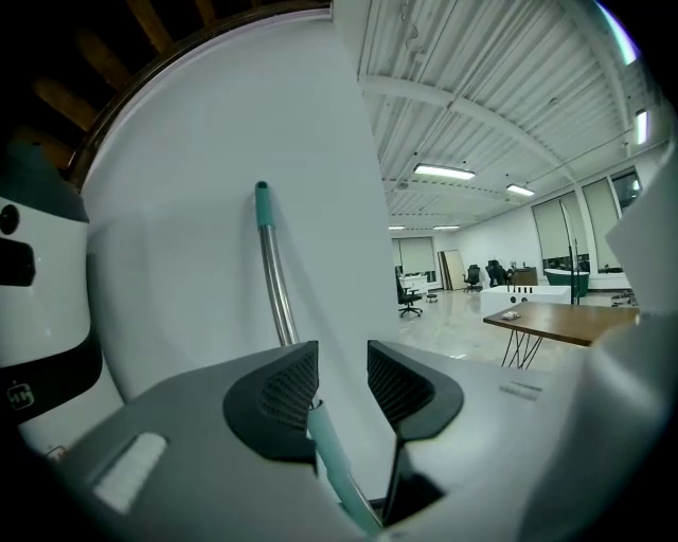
[request] From this vantage point, how far off is the point at (325, 291) (centimeters)? Just the number.
[reply] 22.9
[request] Give the pixel coordinates of a handle.
[reply] (279, 292)
[request] Estimate the distance that separates the point at (422, 249) and the point at (346, 329). I need it in centimeters. Just the number.
[reply] 567.7
